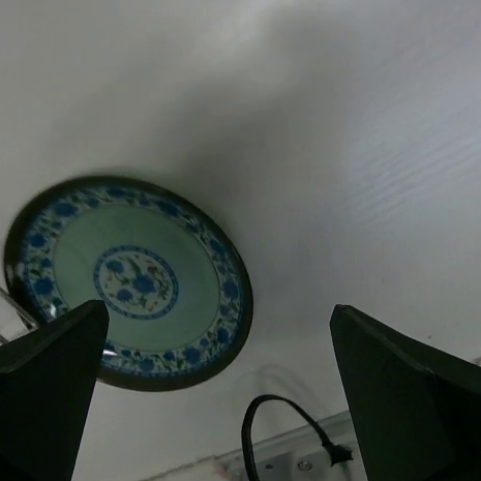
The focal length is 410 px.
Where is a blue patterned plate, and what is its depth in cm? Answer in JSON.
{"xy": [123, 242], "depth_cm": 23.6}
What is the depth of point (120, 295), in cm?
25.6
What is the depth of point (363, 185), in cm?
20.4
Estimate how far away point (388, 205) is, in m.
0.207
